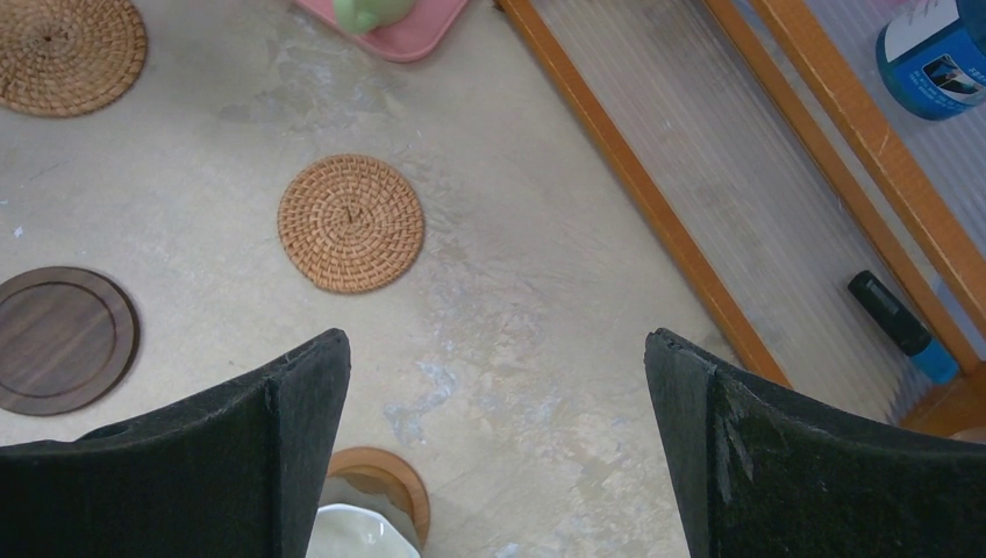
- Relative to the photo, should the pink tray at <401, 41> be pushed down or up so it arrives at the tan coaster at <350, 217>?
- down
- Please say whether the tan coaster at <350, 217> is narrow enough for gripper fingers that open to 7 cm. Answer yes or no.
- no
